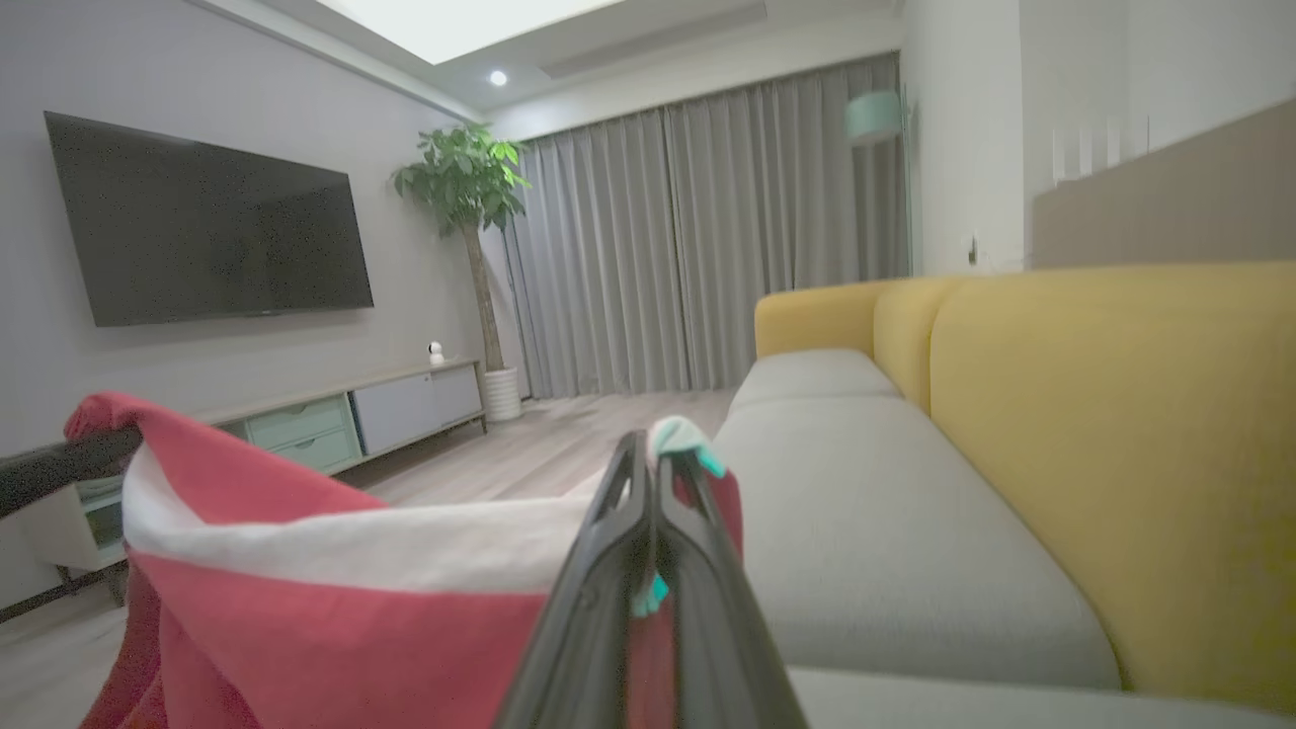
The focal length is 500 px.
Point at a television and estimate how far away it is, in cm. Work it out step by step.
Pixel: (214, 226)
Edge pixels: (204, 142), (217, 317)
Size in the image = √((217 − 204)² + (317 − 142)²) = 175 px
Physical size ≈ 72.7 cm
Distance from the camera = focal length × physical size ÷ size in the image = 500 × 72.7 ÷ 175 = 207.7 cm
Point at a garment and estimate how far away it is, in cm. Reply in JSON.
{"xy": [335, 611], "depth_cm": 12.5}
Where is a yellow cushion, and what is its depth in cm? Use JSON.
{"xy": [1114, 371], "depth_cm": 53.5}
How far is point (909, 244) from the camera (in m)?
3.233
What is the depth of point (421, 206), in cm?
326.3
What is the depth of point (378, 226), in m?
2.926
